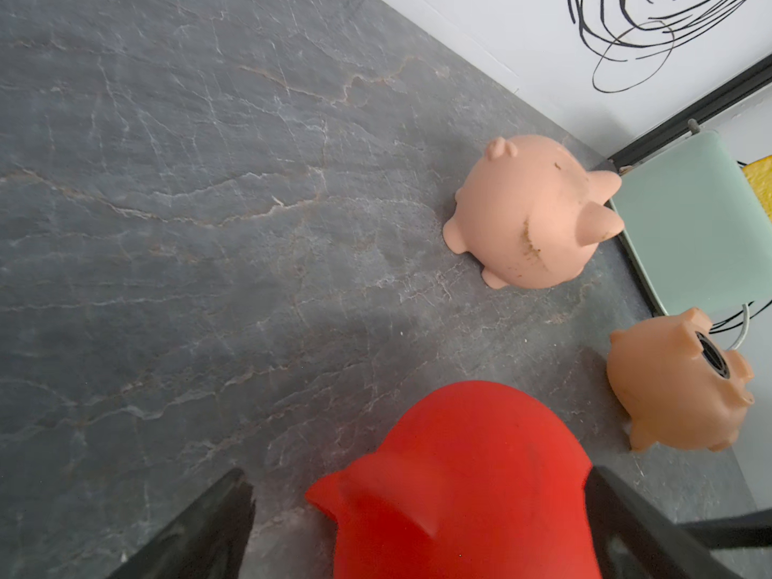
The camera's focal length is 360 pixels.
Measured at the fingertips, my distance to the pale pink piggy bank at (532,221) is 0.191m.
